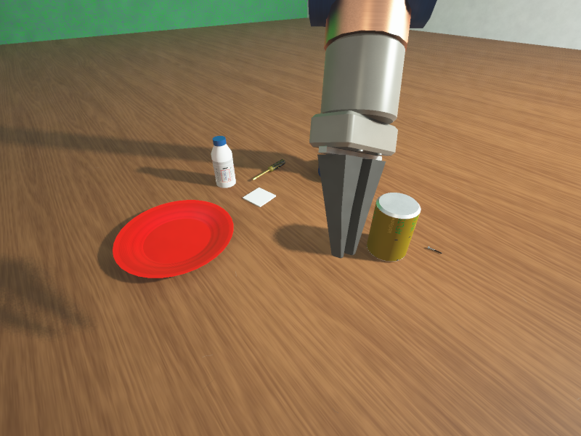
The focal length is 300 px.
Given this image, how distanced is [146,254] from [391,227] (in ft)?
1.48

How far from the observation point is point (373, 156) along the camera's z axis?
298mm

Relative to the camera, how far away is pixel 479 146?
0.93 metres

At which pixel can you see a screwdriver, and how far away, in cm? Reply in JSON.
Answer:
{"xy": [272, 168], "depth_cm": 80.1}

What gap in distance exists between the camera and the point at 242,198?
711mm

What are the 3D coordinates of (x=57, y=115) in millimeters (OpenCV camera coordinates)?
(-901, -395, 1147)

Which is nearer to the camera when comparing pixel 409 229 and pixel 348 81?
pixel 348 81

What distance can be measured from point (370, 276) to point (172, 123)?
91.4cm

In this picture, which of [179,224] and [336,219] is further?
[179,224]

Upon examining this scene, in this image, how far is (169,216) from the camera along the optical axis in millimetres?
646

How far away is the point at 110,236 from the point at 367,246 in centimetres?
51.9

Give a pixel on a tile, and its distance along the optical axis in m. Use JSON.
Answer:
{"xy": [259, 197], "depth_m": 0.711}

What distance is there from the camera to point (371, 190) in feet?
0.96

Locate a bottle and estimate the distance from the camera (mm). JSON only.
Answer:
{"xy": [223, 163], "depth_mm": 705}

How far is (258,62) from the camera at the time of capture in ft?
6.11

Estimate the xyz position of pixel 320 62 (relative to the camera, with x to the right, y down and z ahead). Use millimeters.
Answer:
(189, -971, 1857)

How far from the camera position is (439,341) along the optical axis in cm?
43.1

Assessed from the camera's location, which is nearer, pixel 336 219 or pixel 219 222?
pixel 336 219

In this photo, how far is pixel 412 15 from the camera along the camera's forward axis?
249mm

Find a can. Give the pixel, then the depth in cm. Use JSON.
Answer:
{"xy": [392, 226], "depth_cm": 49.6}

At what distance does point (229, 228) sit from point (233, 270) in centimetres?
9.9
